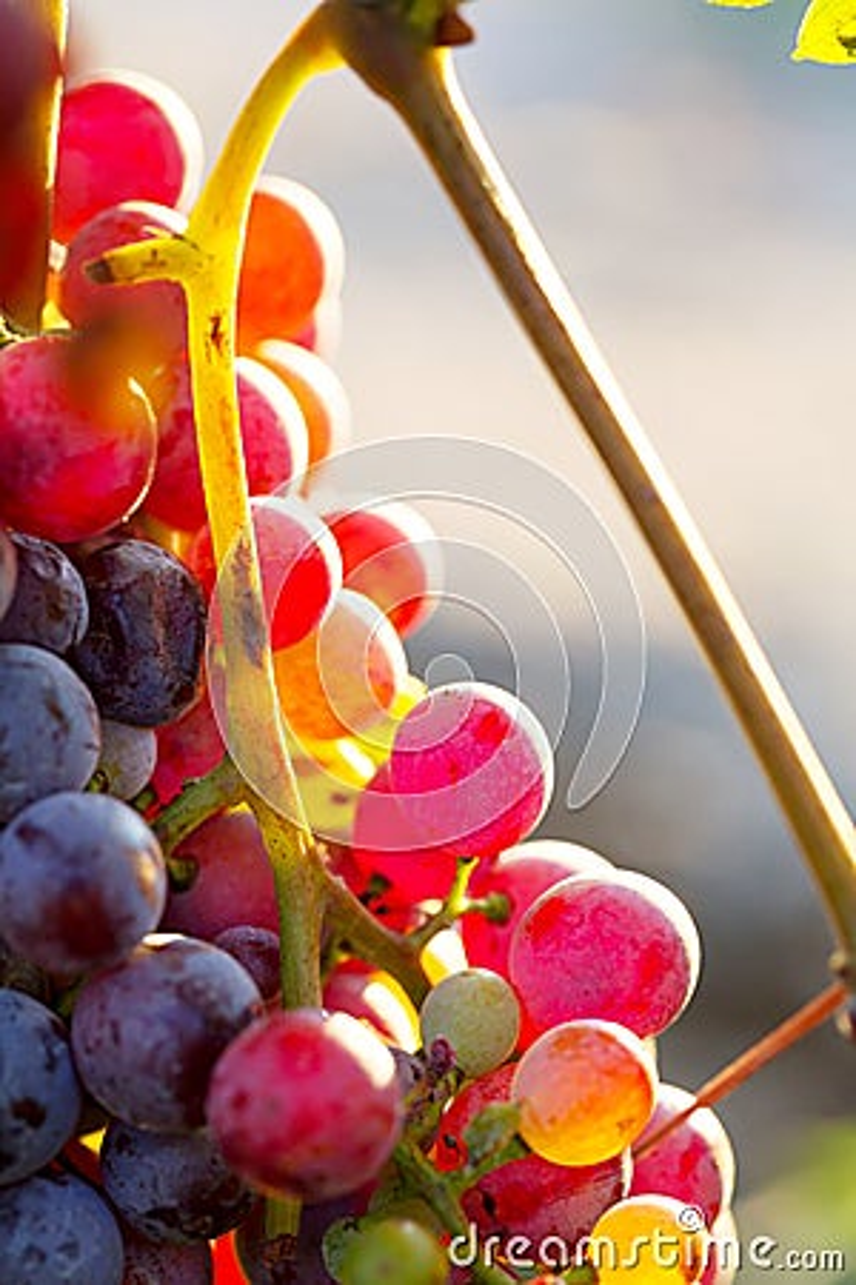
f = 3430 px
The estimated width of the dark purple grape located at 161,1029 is 0.015 meters.
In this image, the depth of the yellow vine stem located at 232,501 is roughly 0.285 meters.
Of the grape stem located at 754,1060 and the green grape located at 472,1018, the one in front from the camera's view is the grape stem.
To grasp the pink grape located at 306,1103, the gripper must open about 0.014 meters.
